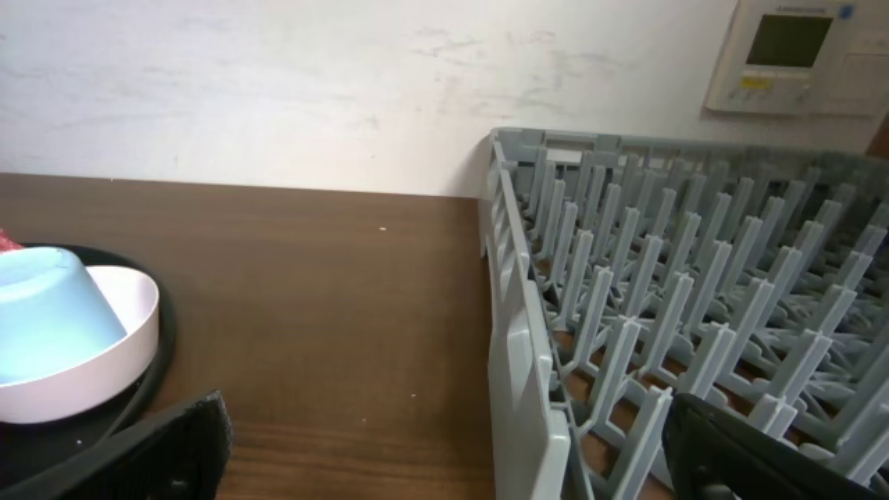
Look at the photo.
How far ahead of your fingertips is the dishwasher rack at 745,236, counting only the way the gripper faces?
0.293 m
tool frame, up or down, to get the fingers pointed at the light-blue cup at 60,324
down
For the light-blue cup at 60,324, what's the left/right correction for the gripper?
left 0.226 m
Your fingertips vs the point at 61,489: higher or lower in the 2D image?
higher
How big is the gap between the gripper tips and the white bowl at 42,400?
0.288 m
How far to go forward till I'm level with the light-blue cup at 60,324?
0.149 m
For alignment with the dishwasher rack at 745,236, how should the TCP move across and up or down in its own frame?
right 0.266 m, then down 0.083 m
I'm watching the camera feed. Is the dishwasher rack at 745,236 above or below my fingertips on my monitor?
above
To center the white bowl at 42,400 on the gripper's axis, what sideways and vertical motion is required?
left 0.232 m, then down 0.117 m
